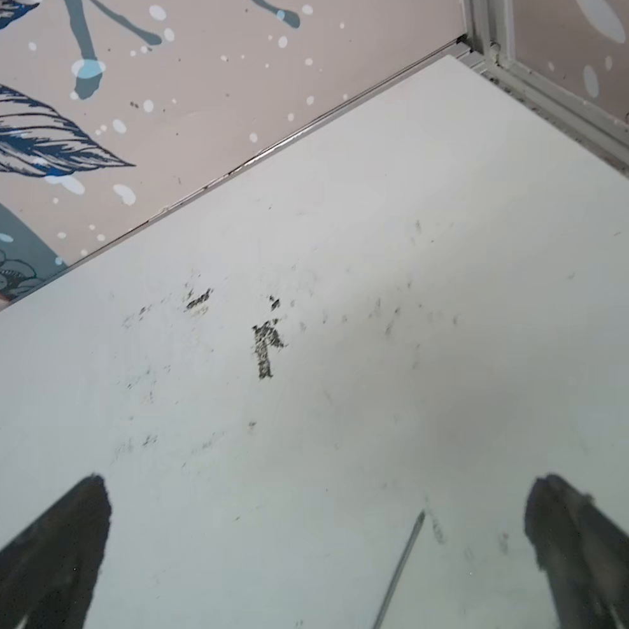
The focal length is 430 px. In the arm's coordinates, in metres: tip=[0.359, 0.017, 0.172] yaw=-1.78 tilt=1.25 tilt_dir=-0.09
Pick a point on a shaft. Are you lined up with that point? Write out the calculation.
Shaft: pixel (400, 564)
Going straight down, the gripper lands at: (432, 597)
Error right in the image ≈ -0.014 m
Error up in the image ≈ 0.013 m
Image right, in the arm's axes = (cos(yaw), sin(yaw)) = (cos(-1.78), sin(-1.78)) = (-0.208, -0.978)
Image up, in the arm's axes = (-sin(yaw), cos(yaw)) = (0.978, -0.208)
Move = error right * image right + error up * image up = -0.014 * (-0.208, -0.978) + 0.013 * (0.978, -0.208) = (0.016, 0.011) m
New position = tip + move = (0.359, 0.017) + (0.016, 0.011) = (0.375, 0.028) m
Distance to move = sqrt(0.016^2 + 0.011^2) = 0.019 m
Lined up (within 0.02 m)? 0.019 < 0.02, so yes
